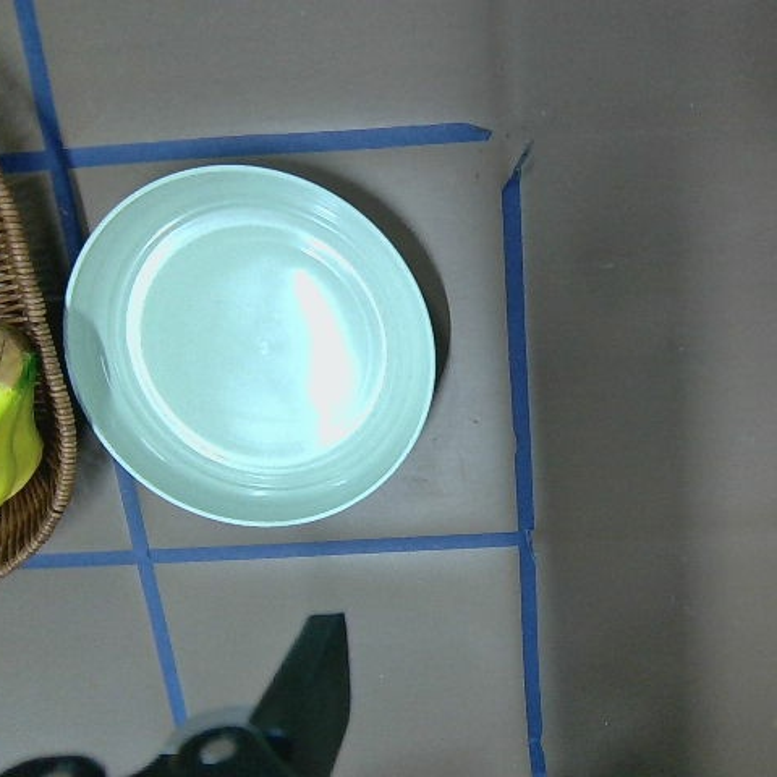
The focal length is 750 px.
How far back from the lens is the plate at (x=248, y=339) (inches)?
Depth: 16.4 in.
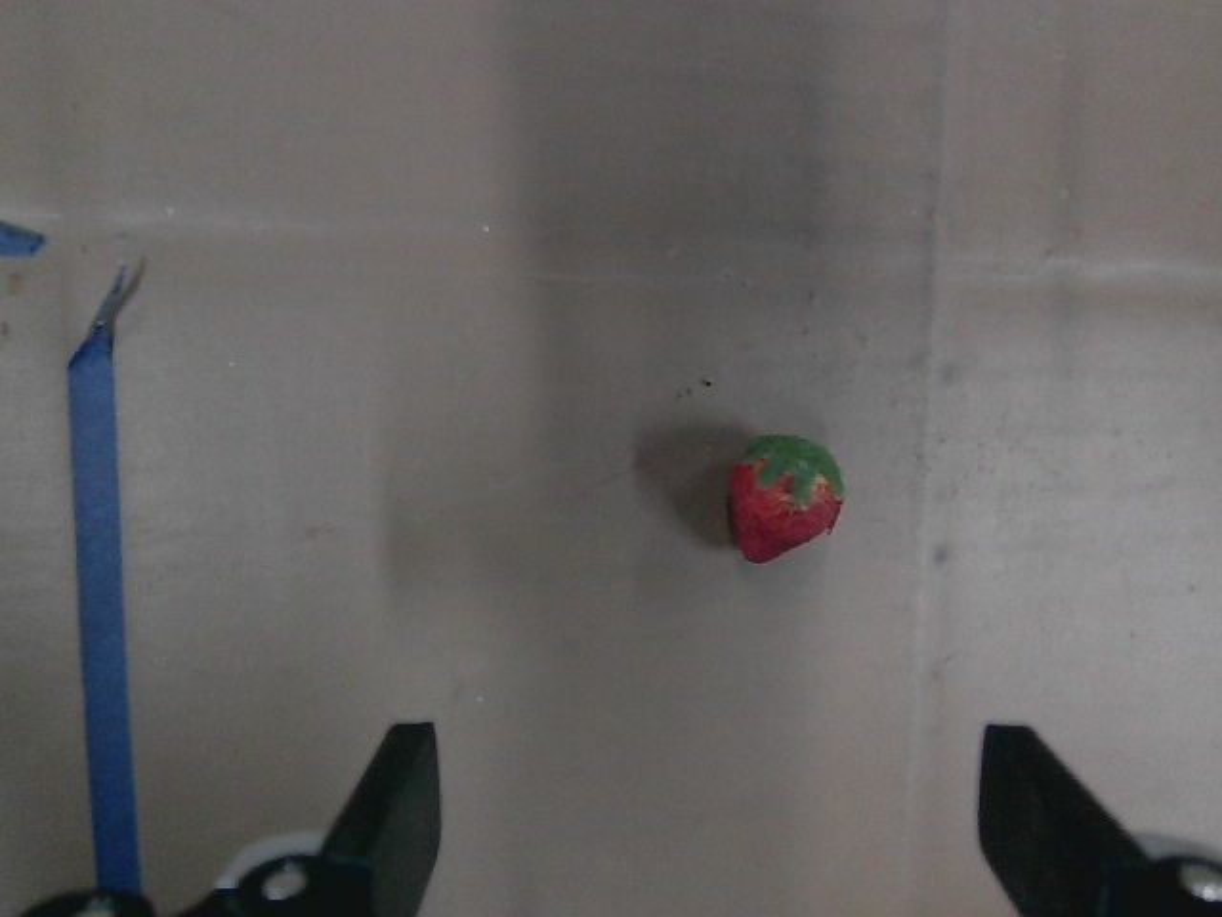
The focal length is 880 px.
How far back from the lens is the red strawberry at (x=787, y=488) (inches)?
Depth: 9.2 in.
